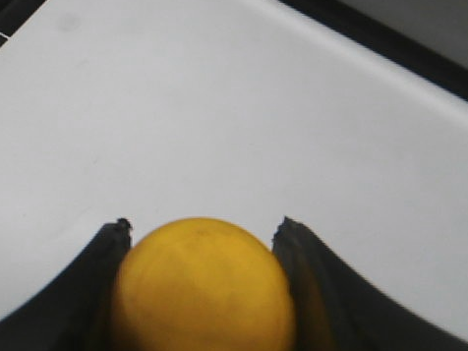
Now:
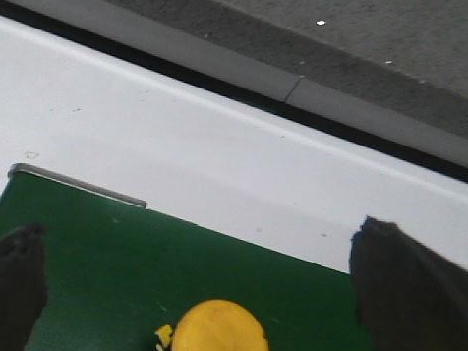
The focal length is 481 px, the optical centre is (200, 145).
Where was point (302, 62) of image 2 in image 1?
out of view
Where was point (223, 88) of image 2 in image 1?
out of view
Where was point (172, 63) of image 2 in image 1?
out of view
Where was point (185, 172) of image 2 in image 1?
out of view
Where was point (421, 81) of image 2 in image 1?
out of view
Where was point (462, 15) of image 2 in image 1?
out of view
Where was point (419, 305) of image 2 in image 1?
on the gripper
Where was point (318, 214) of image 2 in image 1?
out of view
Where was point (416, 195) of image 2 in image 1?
out of view
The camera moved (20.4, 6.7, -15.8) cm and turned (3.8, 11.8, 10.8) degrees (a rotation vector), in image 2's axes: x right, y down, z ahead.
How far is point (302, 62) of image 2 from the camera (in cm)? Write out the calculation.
In image 1: out of view, so can't triangulate
Estimated depth ≈ 38.2 cm
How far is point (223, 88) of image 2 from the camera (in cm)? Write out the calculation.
In image 1: out of view, so can't triangulate
Estimated depth ≈ 43.6 cm
